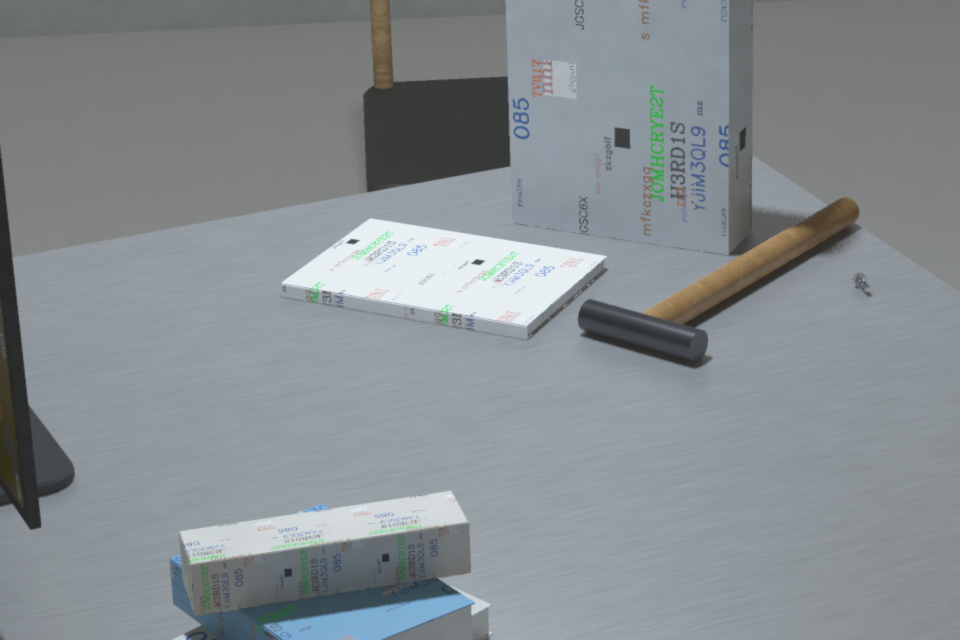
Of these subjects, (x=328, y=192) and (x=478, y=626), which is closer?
(x=478, y=626)

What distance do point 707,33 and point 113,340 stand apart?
55.9 centimetres

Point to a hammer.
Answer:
[712,289]

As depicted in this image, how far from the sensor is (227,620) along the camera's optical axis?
1.82 meters

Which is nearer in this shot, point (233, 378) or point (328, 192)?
point (233, 378)

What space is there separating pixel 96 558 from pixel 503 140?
6.182ft

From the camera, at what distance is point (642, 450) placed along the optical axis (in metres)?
2.11

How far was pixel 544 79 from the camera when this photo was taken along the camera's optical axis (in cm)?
246.3

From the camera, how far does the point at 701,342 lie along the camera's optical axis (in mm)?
2251

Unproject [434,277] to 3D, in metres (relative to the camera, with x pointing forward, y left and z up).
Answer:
(2.397, 0.039, 0.036)

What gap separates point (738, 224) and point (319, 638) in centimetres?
82.1

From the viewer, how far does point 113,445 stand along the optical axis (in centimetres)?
215.0

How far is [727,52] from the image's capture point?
237.6cm

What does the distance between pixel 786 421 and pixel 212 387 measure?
45.5cm

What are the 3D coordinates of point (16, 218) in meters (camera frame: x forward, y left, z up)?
(4.852, 0.796, 0.174)

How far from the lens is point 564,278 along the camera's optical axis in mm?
2386

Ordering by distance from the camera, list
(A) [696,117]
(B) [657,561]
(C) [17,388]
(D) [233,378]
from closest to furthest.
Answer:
(C) [17,388], (B) [657,561], (D) [233,378], (A) [696,117]

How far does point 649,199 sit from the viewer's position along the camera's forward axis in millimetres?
2463
